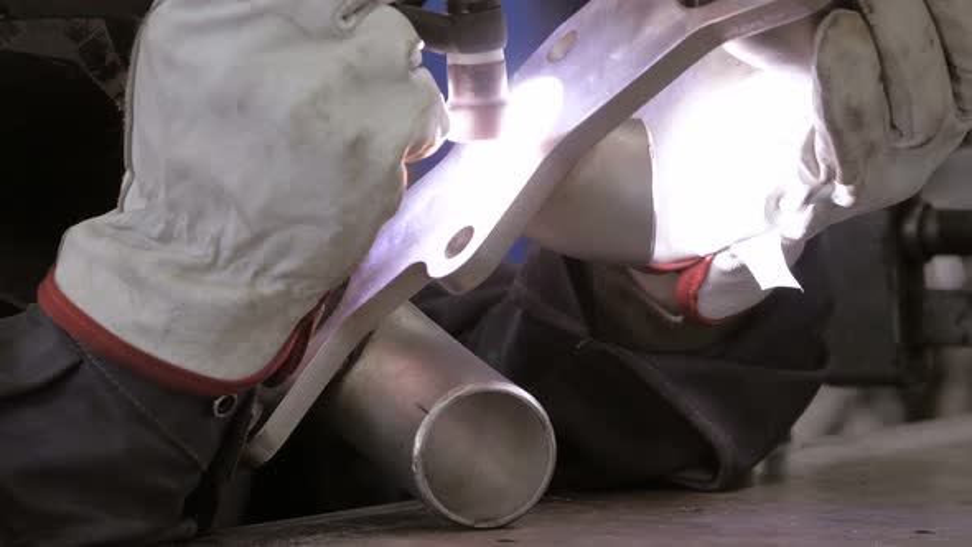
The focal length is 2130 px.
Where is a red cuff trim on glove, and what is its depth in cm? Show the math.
Location: (157, 364)
Opposite edges: (38, 302), (295, 368)
Apparent size = sqrt((295 - 38)^2 + (368 - 302)^2) = 265 px
Real size ≈ 12.8 cm
Distance from the camera = focal length * real size / apparent size = 2130 * 12.8 / 265 = 102.9 cm
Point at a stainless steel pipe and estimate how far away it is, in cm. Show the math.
Location: (443, 424)
Opposite edges: (359, 356), (539, 500)
Apparent size = sqrt((539 - 359)^2 + (500 - 356)^2) = 231 px
Real size ≈ 12.2 cm
Distance from the camera = focal length * real size / apparent size = 2130 * 12.2 / 231 = 112.5 cm
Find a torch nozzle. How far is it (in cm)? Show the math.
Location: (476, 96)
Opposite edges: (471, 140), (481, 53)
Apparent size = sqrt((481 - 471)^2 + (140 - 53)^2) = 88 px
Real size ≈ 4.4 cm
Distance from the camera = focal length * real size / apparent size = 2130 * 4.4 / 88 = 106.5 cm
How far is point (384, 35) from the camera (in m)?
0.988
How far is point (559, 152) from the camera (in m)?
1.052
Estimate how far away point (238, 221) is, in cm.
100.5
